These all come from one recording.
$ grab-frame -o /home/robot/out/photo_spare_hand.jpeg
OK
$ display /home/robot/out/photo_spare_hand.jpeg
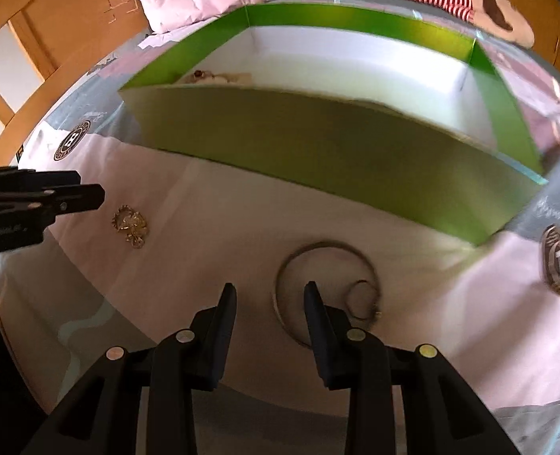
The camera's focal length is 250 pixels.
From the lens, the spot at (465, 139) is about 7.4cm away.
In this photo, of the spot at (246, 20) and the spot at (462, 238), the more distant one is the spot at (246, 20).
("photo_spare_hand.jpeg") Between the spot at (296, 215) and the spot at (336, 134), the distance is 5.9cm.
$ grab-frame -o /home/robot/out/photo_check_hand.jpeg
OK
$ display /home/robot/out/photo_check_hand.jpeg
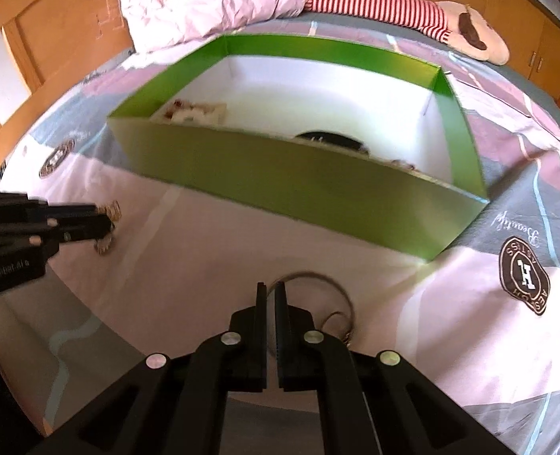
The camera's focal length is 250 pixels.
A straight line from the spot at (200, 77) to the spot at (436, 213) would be 28.5cm long.
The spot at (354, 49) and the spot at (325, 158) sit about 20.3cm from each other.
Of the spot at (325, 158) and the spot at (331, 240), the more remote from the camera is the spot at (331, 240).
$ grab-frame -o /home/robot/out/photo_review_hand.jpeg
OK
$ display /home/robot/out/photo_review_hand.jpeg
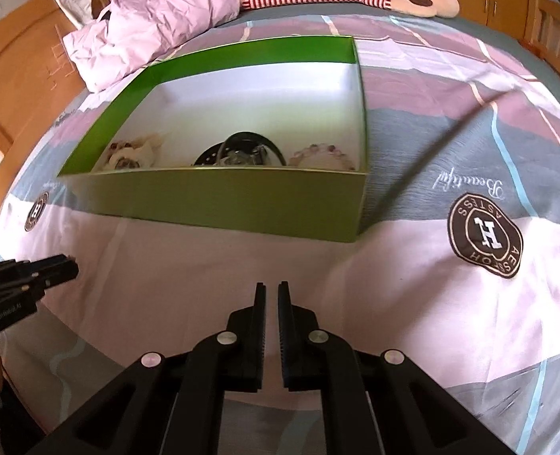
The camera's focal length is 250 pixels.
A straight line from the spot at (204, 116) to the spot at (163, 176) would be 17.7cm long.
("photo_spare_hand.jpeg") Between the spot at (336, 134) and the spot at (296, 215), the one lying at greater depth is the spot at (296, 215).
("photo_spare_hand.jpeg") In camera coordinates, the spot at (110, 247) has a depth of 16.0cm.
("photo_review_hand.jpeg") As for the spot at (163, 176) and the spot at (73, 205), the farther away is the spot at (73, 205).
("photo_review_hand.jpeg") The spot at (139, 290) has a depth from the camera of 17.5cm.
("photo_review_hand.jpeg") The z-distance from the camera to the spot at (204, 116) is 27.5cm.
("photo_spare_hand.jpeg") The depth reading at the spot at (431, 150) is 8.8cm.
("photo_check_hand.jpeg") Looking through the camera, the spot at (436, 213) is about 11.6cm away.
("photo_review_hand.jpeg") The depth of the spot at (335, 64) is 23.0cm.
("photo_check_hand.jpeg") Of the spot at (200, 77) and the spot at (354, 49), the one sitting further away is the spot at (200, 77).
